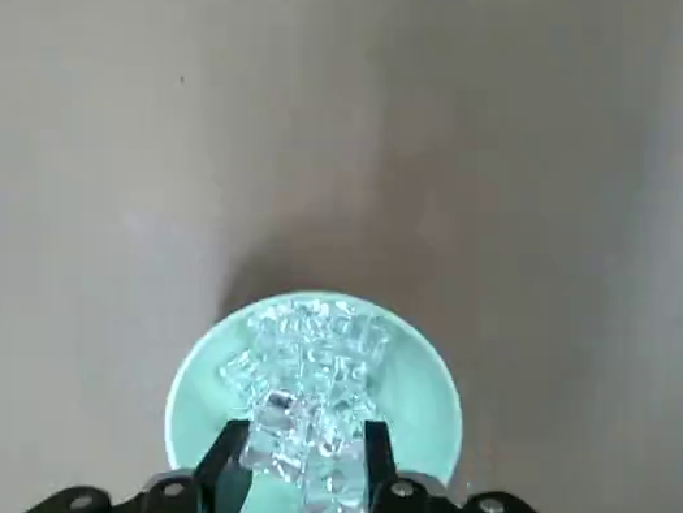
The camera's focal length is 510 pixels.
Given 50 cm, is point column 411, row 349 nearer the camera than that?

Yes

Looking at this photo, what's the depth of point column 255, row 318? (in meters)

Approx. 0.242 m

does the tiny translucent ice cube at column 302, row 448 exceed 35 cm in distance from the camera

No

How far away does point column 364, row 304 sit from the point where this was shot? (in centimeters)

Approx. 22.0 cm

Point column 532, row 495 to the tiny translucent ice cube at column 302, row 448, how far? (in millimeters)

Approx. 206 mm

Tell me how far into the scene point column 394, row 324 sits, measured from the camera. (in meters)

Approx. 0.229 m

